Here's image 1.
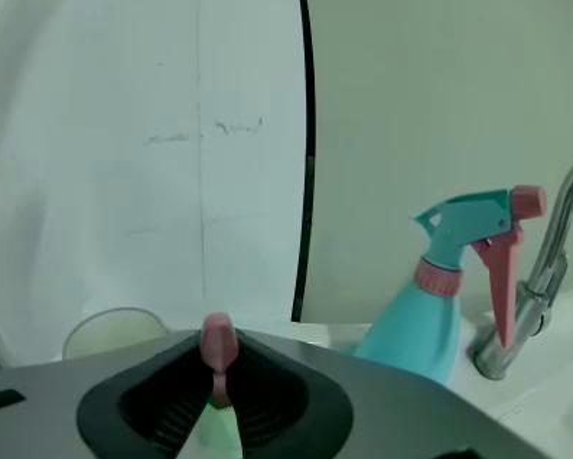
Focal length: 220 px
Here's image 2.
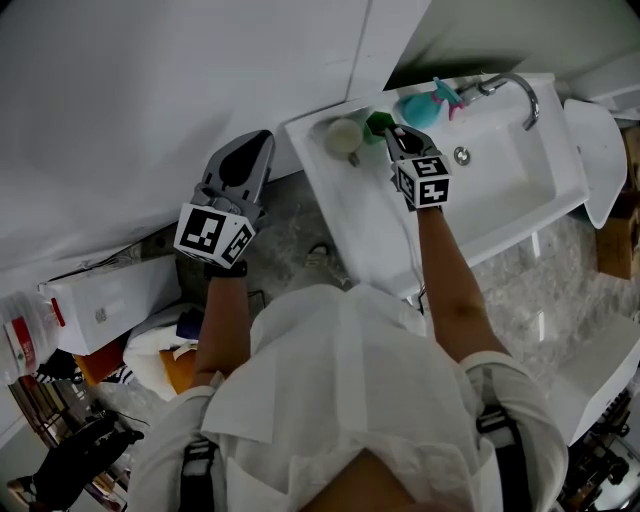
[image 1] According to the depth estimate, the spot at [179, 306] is 23.1 cm from the camera.
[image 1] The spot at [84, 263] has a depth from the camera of 21.4 cm.
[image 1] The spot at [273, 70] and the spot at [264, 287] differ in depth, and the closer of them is the spot at [273, 70].
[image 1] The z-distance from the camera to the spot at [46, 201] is 18.7 cm.
